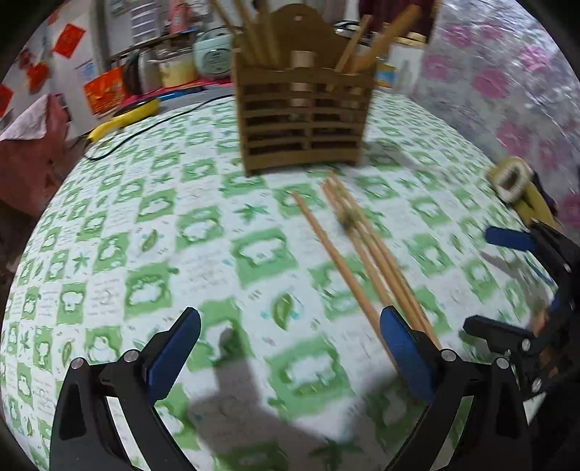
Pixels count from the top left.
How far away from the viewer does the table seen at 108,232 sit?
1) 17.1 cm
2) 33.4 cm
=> 1
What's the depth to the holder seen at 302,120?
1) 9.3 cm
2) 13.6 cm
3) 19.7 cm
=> 3
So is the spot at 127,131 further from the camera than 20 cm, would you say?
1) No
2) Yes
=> 2
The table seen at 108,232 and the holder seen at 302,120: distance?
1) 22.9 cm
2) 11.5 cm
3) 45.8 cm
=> 1
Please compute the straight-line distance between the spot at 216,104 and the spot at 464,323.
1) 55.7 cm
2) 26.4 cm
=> 1
